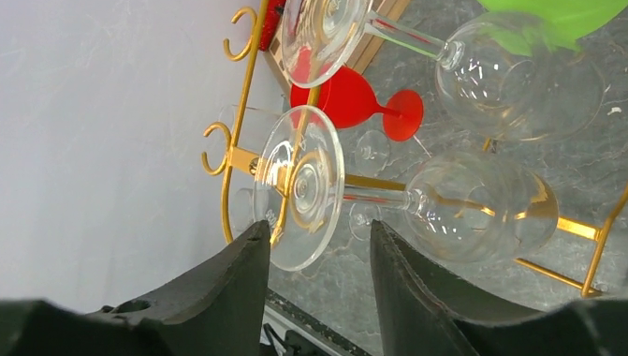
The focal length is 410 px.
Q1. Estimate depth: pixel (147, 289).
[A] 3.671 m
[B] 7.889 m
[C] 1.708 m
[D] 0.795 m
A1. [D] 0.795 m

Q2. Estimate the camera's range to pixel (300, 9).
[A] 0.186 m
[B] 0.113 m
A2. [A] 0.186 m

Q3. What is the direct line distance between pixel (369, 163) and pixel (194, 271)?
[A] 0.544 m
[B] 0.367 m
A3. [A] 0.544 m

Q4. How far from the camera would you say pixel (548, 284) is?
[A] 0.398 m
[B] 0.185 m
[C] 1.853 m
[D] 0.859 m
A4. [A] 0.398 m

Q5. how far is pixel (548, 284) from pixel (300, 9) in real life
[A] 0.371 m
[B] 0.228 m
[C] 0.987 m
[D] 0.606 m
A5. [A] 0.371 m

